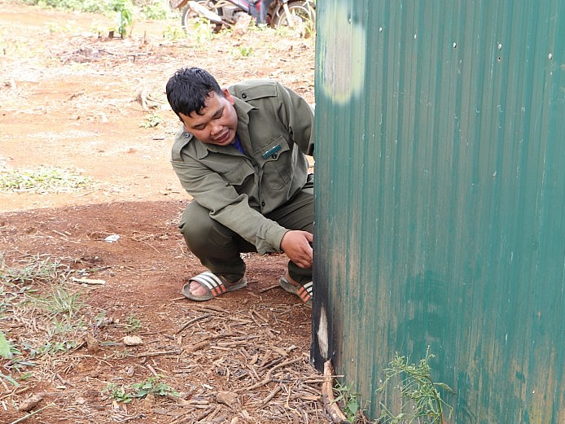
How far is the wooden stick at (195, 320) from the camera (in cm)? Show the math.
Edge pixels: (174, 333), (210, 313)
True size ≈ 19.7 cm
Apparent size = √((210 − 174)² + (333 − 313)²) = 41 px
Focal length ≈ 740 px
Distance from the camera = focal length × true size ÷ apparent size = 740 × 19.7 ÷ 41 = 355.6 cm
